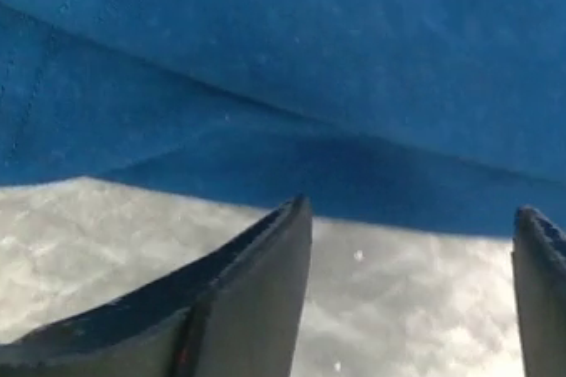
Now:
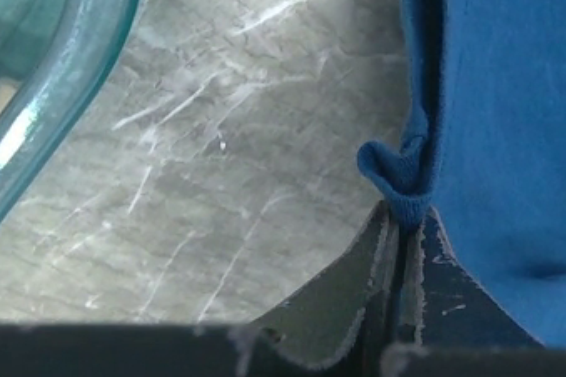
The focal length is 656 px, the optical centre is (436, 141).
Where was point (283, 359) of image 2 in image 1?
on the gripper
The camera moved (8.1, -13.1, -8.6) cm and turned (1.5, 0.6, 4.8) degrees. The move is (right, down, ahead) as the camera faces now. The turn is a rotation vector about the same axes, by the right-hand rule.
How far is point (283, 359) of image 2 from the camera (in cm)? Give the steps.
Match in image 1: it moves with the camera, so can't triangulate
Estimated depth ≈ 4.0 cm
